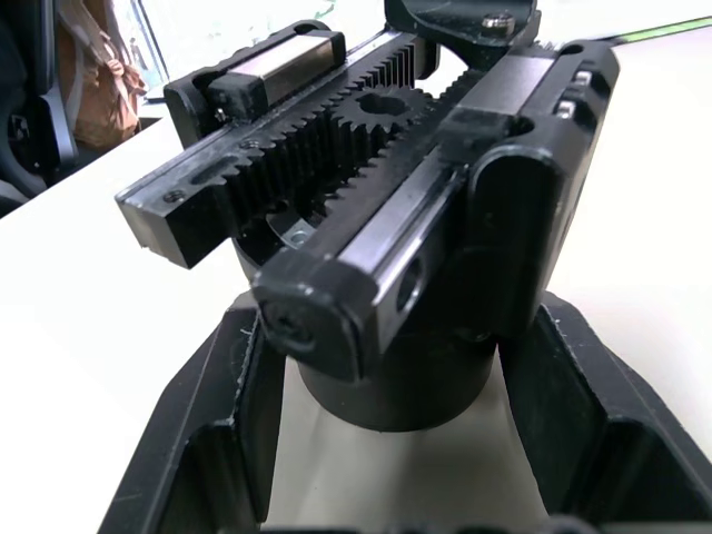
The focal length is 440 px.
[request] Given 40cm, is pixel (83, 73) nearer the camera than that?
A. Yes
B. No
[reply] B
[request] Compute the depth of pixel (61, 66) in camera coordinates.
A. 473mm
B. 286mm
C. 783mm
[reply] C
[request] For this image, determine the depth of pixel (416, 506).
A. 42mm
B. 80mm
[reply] B
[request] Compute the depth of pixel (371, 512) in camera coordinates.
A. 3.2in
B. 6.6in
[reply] A
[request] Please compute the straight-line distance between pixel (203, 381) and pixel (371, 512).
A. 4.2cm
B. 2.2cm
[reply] A
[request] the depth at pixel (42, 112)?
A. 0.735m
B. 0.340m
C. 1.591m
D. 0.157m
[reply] A
